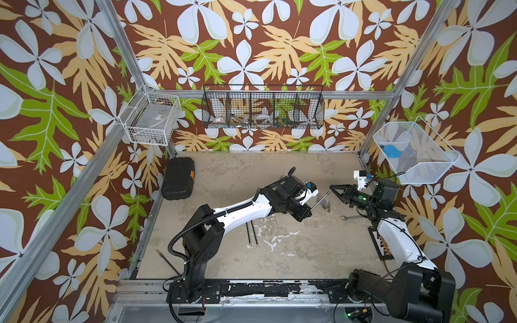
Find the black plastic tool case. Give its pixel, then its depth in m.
(178, 180), 1.016 m
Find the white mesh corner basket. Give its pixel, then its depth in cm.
(425, 156), 78.7 cm
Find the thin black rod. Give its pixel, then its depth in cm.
(157, 250), 86.1 cm
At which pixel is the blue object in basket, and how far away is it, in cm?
(393, 152), 86.9 cm
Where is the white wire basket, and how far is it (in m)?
(153, 119), 0.869 m
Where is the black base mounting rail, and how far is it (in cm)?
(331, 291), 75.5 cm
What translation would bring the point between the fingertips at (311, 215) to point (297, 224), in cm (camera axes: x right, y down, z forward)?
-3.4, 7.1, 13.3
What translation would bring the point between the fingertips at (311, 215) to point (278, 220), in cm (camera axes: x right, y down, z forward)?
-11.9, 5.5, 14.9
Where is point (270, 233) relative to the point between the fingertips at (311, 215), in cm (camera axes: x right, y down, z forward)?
-16.2, 10.5, 10.3
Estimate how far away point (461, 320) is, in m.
0.638
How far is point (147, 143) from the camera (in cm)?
81.4
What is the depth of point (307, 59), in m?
0.841
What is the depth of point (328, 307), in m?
0.725
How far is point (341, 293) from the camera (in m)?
0.751
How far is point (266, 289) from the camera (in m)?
0.767
